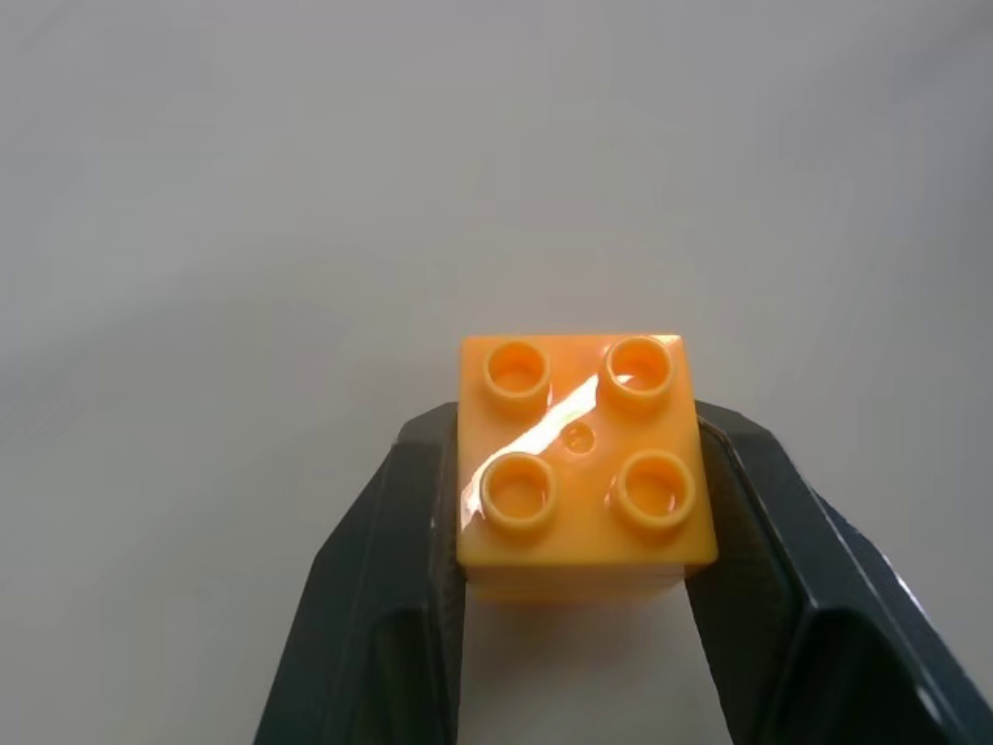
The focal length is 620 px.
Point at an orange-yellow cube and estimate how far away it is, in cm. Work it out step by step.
Location: (584, 505)
Opposite edges: (458, 467), (702, 467)
Apparent span = 702 - 458 = 244 px
Physical span ≈ 3.2 cm
Distance = focal length · physical span / apparent span = 620 · 3.2 / 244 = 8.1 cm
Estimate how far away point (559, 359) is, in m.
0.086
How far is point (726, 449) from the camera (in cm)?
7.8
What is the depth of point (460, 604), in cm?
7.6
